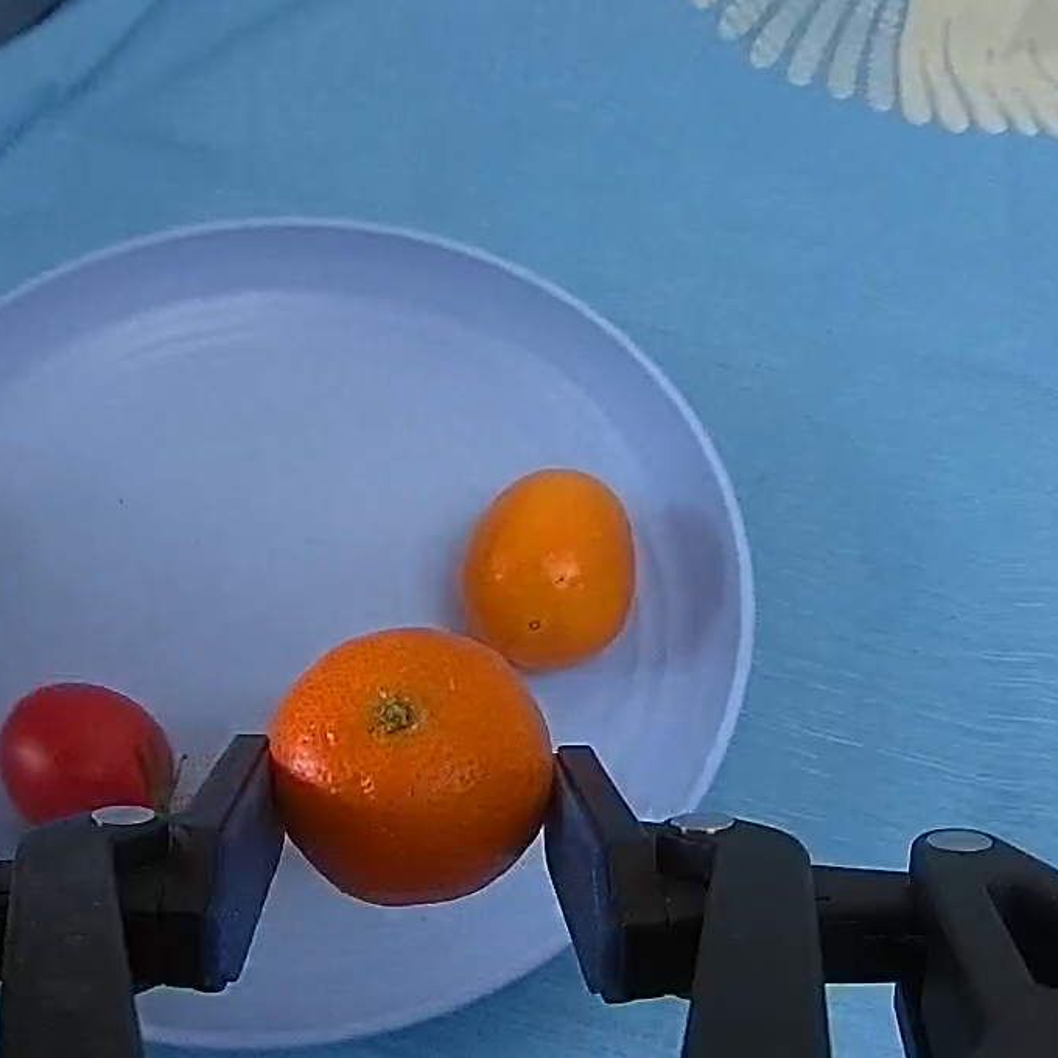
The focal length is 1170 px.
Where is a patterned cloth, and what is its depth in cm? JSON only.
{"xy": [1049, 231], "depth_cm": 31.8}
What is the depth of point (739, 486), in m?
0.266
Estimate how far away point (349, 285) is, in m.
0.279
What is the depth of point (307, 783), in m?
0.125
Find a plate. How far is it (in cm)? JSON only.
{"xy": [271, 353], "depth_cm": 27.3}
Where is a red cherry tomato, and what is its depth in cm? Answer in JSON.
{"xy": [77, 747], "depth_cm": 19.6}
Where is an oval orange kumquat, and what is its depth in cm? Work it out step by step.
Pixel: (551, 567)
Endpoints: (548, 469), (548, 672)
Apparent size = 672 − 469 = 203 px
Physical size ≈ 4.0 cm
Distance from the camera = focal length × physical size ÷ apparent size = 1170 × 4.0 ÷ 203 = 23.1 cm
